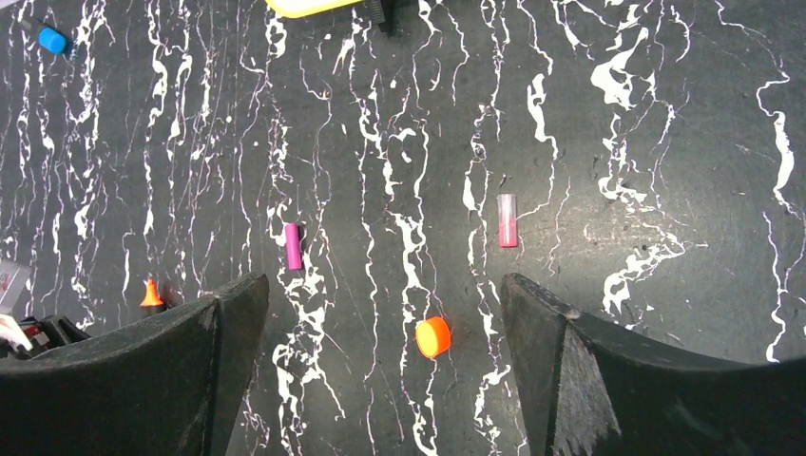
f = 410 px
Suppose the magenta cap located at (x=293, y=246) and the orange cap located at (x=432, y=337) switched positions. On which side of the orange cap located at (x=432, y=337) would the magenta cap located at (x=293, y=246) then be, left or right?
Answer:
Right.
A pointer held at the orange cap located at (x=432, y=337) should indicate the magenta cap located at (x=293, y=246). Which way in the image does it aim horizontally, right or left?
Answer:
Left.
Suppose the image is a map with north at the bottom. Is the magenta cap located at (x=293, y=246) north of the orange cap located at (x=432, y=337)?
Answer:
No.
